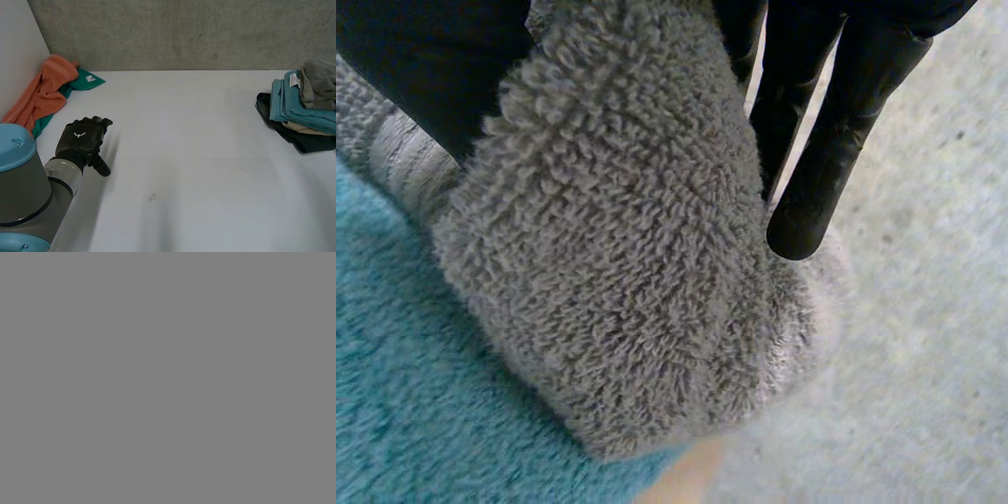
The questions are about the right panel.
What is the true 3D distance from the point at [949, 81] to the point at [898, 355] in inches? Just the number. 13.2
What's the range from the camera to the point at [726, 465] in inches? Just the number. 23.3
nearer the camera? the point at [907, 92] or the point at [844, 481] point at [907, 92]
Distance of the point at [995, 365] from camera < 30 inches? yes
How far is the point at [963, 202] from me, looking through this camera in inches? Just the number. 19.3
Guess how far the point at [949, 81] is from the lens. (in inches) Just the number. 18.7
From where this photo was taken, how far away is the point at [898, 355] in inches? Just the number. 20.8
